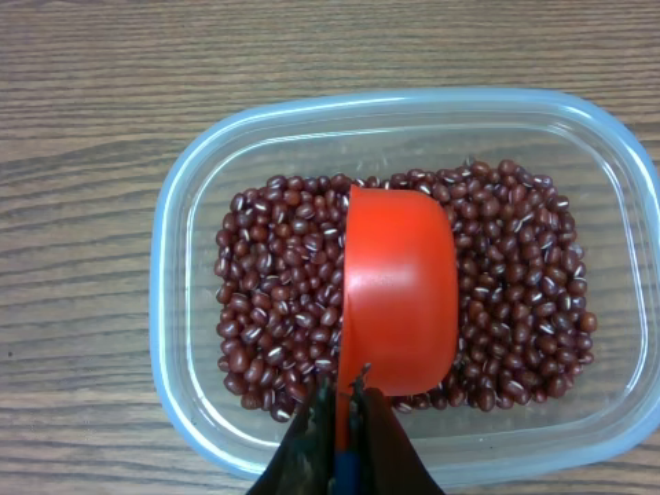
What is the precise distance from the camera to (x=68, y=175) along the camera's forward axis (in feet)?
0.743

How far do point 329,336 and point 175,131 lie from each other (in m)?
0.135

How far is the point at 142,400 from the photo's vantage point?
204mm

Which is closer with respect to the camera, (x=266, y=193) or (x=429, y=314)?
(x=429, y=314)

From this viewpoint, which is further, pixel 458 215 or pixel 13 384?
pixel 13 384

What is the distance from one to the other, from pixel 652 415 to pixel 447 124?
0.348ft

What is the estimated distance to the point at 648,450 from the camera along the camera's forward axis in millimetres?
184

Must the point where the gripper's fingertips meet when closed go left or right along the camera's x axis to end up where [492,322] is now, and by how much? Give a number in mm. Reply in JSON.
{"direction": "right", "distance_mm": 55}

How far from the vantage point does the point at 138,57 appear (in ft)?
0.775

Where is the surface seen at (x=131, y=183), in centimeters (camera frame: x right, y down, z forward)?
(-9.7, -3.1, 22.4)

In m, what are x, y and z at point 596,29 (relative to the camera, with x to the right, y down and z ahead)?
(0.139, -0.114, 0.222)

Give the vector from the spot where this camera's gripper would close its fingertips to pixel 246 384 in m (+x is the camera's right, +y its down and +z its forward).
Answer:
(-0.034, 0.012, 0.060)

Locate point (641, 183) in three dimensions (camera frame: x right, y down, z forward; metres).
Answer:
(0.097, -0.020, 0.132)

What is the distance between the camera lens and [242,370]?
0.154 meters

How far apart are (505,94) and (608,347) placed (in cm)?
12.7

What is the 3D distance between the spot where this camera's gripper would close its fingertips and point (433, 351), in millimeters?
22

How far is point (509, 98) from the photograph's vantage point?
5.44 inches

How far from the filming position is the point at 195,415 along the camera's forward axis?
0.424ft

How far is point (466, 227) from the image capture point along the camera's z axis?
0.171 metres

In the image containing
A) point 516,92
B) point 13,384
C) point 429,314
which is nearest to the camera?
point 429,314

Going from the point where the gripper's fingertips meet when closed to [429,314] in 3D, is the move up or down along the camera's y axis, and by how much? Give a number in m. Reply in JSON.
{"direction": "up", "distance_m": 0.019}

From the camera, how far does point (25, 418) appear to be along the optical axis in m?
0.206

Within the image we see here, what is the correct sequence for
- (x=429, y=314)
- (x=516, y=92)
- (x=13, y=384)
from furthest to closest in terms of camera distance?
(x=13, y=384) > (x=516, y=92) > (x=429, y=314)

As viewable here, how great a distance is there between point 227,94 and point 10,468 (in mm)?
197

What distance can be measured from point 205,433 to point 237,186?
0.081 m

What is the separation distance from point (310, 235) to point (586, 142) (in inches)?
3.94

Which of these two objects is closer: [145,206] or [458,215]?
[458,215]
